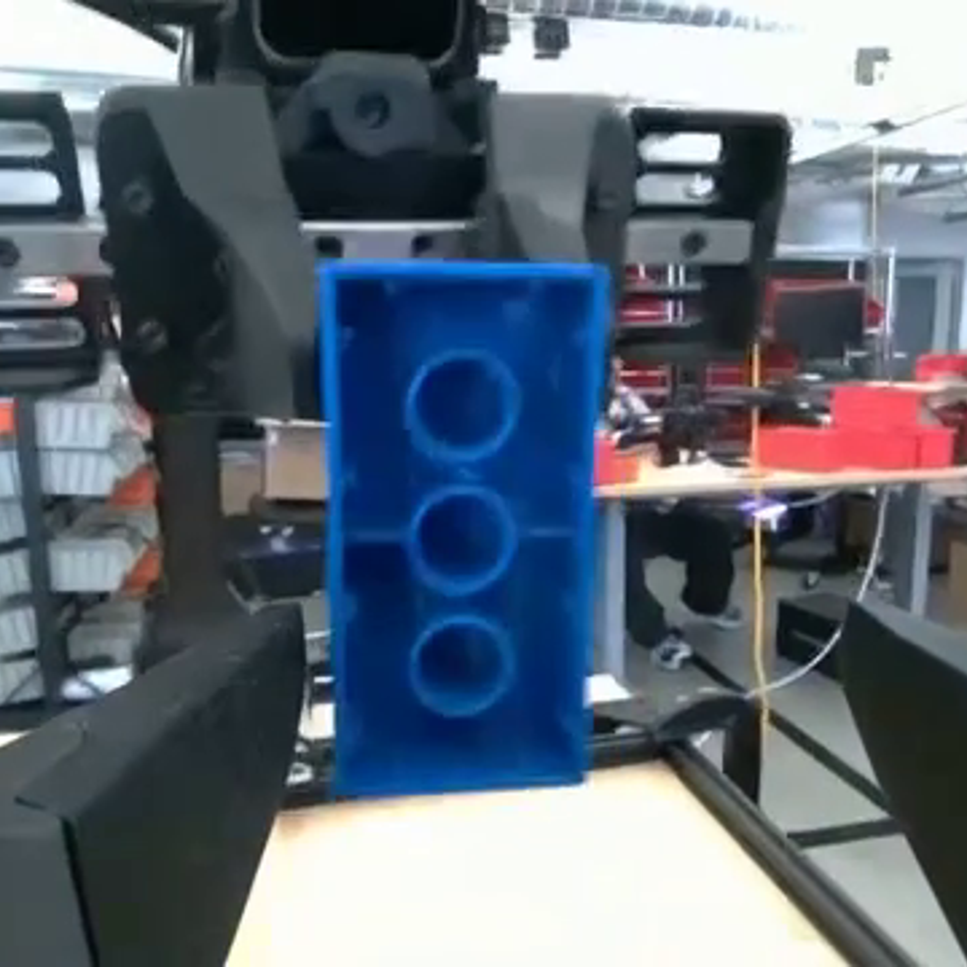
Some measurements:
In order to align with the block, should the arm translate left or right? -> left
